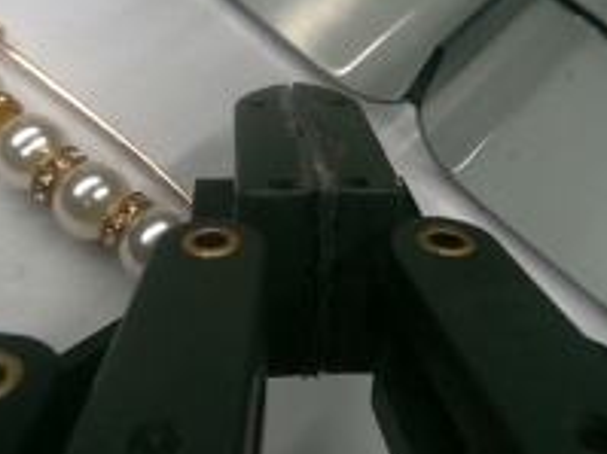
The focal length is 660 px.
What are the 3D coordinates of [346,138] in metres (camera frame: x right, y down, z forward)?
(0.005, -0.012, 0.087)

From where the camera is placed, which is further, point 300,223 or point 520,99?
point 520,99

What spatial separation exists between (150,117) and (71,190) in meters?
0.022

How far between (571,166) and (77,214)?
8.5 centimetres

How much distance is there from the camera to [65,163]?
0.097 metres

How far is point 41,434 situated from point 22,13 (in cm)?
8.8

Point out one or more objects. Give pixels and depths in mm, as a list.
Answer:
- box (587, 108): 126 mm

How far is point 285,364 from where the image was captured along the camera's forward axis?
0.261 feet

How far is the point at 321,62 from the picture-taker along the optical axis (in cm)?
12.1

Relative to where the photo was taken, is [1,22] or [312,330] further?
[1,22]

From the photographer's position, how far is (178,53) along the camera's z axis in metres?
0.117

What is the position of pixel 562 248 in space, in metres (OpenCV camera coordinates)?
(0.043, 0.003, 0.115)

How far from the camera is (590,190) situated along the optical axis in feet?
0.393

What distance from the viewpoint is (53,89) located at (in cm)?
11.0

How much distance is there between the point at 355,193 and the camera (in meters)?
0.076

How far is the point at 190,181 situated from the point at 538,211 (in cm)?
6.0

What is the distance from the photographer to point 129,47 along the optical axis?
0.116m

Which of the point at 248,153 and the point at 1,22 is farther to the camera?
the point at 1,22
